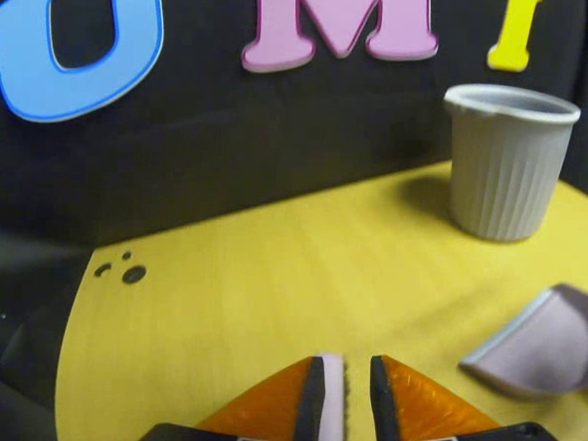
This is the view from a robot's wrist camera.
<question>What depth does the camera see the point at x=94, y=213 at (meters)? Leave out the unit.</question>
<answer>0.511</answer>
<question>Does the gap between the lens and the point at x=243, y=34 exceed 0.8m? (Y/N)</question>
<answer>N</answer>
<question>As seen in the photo, which lies farther from the camera: the point at x=235, y=358 or the point at x=488, y=59?</question>
<answer>point at x=488, y=59</answer>
<question>Need depth of the point at x=471, y=439 from the camera. Report lengths in meters. Leave out the unit.</question>
<answer>0.058</answer>
